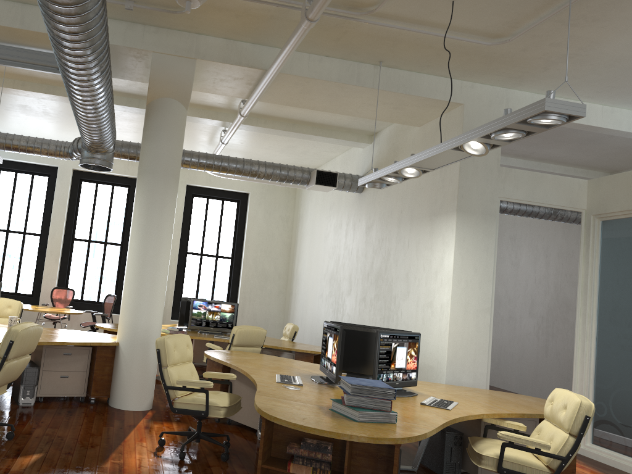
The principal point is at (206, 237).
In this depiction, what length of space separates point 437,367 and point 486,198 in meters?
2.18

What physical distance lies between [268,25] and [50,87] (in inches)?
166

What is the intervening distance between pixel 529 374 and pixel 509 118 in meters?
9.64

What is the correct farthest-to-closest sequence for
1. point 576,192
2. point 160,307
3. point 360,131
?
point 360,131
point 576,192
point 160,307

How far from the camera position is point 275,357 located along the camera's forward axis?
6705 millimetres

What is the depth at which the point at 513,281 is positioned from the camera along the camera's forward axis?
12.3 m

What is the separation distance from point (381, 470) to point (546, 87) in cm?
563

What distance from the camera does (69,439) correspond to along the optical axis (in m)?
4.92

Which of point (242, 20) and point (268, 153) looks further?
point (268, 153)

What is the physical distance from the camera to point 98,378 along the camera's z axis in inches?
252

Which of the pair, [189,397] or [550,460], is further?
[189,397]

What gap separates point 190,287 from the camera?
68.9ft

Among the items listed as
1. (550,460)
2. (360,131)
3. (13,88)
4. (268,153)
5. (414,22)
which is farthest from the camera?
(268,153)

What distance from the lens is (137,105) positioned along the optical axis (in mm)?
8988

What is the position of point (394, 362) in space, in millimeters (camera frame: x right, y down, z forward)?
(1673, 1121, 4886)

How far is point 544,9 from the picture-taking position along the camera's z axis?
515cm

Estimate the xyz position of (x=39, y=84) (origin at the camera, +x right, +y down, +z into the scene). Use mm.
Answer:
(-2679, -2452, 8787)

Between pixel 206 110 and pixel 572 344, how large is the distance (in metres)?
8.30

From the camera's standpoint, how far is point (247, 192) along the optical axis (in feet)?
44.4

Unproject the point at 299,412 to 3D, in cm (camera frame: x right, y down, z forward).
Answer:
(61, 116, 362)

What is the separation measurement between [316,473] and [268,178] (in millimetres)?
6485

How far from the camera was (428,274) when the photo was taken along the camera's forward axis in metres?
7.21
